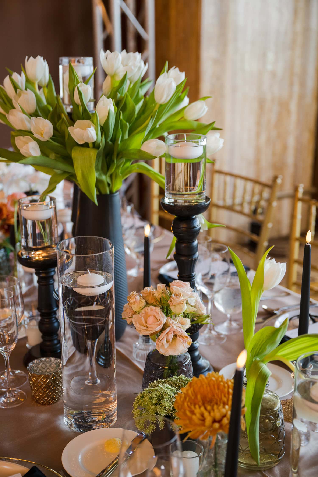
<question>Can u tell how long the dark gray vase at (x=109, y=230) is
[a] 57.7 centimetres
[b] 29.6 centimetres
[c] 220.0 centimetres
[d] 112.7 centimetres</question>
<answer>[b]</answer>
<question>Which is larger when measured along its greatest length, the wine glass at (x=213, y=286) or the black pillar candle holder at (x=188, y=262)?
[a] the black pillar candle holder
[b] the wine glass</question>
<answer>[a]</answer>
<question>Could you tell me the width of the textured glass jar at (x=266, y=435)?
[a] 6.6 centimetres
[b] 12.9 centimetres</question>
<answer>[a]</answer>
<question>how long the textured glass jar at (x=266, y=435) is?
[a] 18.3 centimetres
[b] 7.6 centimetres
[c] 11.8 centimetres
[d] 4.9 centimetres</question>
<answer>[c]</answer>
